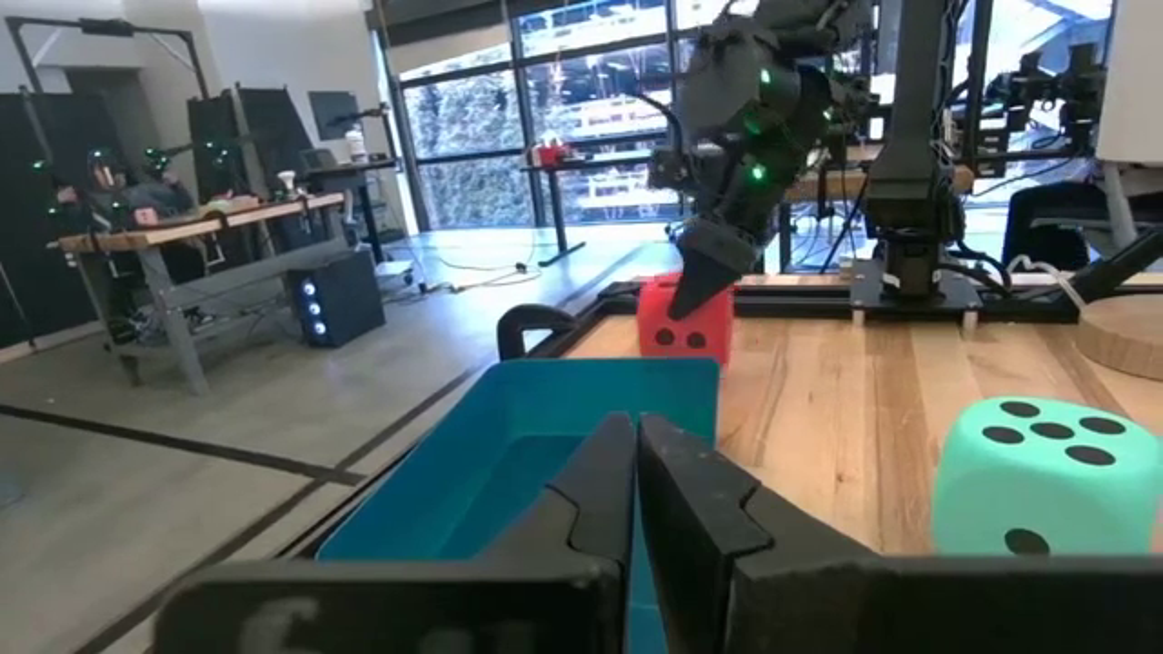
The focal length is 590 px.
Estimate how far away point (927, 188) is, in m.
0.583
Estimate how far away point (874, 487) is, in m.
0.387
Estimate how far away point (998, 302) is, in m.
0.614
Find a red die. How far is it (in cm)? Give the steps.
Pixel: (696, 336)
Edges: (639, 312), (731, 324)
Apparent size = sqrt((731 - 639)**2 + (324 - 312)**2) = 93 px
Real size ~ 8.1 cm
Distance = focal length * real size / apparent size = 590 * 8.1 / 93 = 51.4 cm
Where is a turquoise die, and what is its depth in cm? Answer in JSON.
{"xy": [1047, 489], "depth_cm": 26.0}
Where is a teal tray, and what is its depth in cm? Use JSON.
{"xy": [469, 478], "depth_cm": 43.1}
